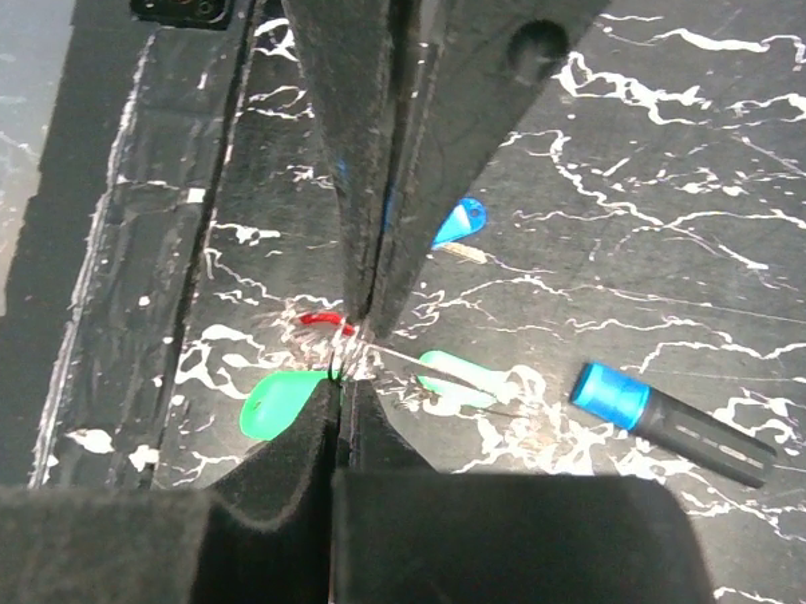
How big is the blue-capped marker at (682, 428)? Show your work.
Actual size ≈ 10.6 cm
Endpoints: (579, 380), (770, 470)
Apparent size = sqrt((770 - 579)^2 + (470 - 380)^2) = 211 px
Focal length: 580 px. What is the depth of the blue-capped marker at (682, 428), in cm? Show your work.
Distance = focal length * actual size / apparent size = 580 * 10.6 / 211 = 29.1 cm
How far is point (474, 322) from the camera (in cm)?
33.7
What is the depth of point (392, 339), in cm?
34.1
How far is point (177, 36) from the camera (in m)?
0.386
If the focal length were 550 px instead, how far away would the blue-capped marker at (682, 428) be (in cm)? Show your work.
Distance = focal length * actual size / apparent size = 550 * 10.6 / 211 = 27.6 cm
